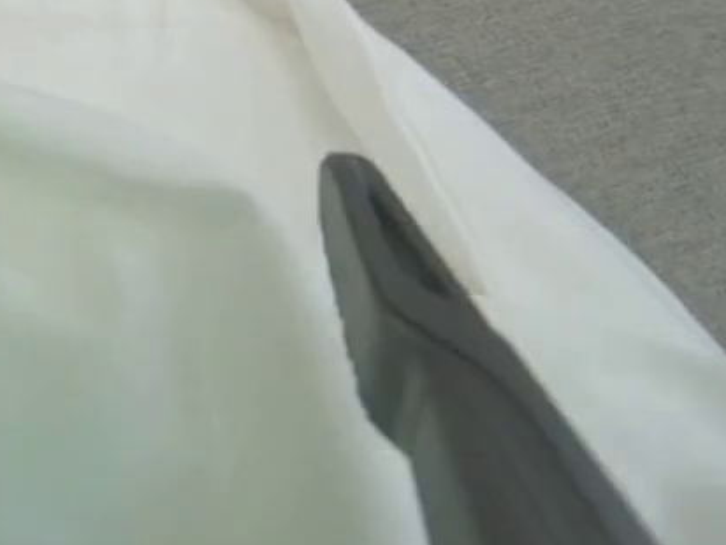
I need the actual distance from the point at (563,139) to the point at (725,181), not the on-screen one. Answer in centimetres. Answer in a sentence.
Going straight from the point at (563,139) to the point at (725,181) covers 4.2 centimetres.
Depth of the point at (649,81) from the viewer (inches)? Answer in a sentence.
Seen from the camera, the point at (649,81) lies at a depth of 9.6 inches.
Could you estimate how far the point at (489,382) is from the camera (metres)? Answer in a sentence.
The z-distance from the camera to the point at (489,382) is 0.083 metres.
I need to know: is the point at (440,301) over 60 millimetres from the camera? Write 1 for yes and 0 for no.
1
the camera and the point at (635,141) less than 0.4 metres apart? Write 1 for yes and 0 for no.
1
